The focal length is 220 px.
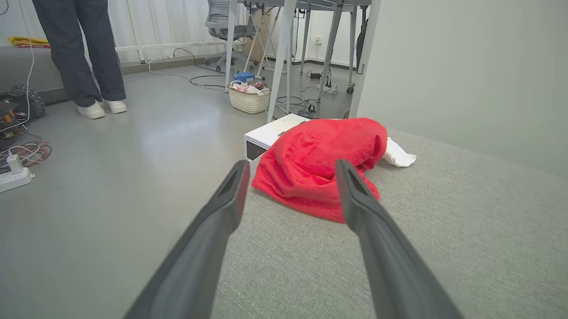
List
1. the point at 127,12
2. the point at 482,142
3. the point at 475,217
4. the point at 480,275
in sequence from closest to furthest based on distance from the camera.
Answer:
the point at 480,275
the point at 475,217
the point at 482,142
the point at 127,12

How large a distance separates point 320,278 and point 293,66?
3.032 m

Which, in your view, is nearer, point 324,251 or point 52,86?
point 324,251

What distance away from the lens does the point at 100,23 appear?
1117 mm

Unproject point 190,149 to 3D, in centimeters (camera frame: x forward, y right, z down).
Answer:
(111.4, -47.7, -1.6)

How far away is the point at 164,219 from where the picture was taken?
28.84 inches

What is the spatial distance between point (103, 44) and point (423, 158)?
1.617 meters

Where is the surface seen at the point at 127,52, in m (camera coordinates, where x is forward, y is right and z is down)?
(2.269, -1.676, -1.078)

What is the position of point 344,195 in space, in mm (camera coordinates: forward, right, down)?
(91, 26, 18)

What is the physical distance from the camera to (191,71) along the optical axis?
2624 millimetres

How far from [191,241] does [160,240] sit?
736 millimetres

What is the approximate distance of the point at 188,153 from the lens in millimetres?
1077

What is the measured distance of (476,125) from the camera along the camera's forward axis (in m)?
0.610

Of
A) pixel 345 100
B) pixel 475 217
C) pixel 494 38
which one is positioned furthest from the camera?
pixel 345 100

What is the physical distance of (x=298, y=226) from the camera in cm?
27.3

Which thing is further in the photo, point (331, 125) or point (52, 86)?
point (52, 86)

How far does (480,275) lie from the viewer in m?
0.216

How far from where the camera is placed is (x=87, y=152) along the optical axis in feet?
3.445

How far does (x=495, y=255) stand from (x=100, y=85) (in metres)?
1.831

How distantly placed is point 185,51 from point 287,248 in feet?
10.433

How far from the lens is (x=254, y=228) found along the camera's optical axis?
0.275 m

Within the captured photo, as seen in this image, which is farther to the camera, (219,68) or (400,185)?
(219,68)

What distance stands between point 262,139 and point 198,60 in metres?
2.540
